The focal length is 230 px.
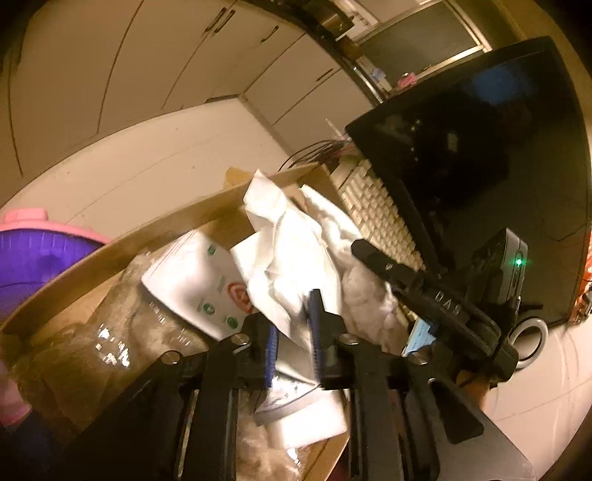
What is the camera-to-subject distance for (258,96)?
1353 millimetres

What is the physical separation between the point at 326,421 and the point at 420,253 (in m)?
0.330

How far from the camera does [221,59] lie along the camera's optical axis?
0.770 m

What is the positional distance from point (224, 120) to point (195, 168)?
1.537ft

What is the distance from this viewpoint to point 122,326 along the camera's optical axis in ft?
0.301

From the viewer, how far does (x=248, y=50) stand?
0.833 metres

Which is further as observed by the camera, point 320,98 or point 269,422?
point 320,98

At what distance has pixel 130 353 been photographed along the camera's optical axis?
0.287ft

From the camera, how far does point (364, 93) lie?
111.6 centimetres

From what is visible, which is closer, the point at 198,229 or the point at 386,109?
the point at 198,229

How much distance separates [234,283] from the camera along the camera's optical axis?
0.141m

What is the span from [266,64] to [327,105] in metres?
0.485

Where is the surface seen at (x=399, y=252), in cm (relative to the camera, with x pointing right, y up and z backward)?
(17.3, -1.7, -34.3)

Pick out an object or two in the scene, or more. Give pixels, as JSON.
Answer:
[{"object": "clear plastic bag", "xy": [122, 333]}, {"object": "cardboard box", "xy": [122, 241]}]

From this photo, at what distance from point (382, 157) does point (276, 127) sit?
1.377 m

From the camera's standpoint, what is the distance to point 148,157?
798 millimetres

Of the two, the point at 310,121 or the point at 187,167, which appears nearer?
the point at 187,167

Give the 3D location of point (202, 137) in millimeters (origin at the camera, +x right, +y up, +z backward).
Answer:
(-476, 556, -1057)
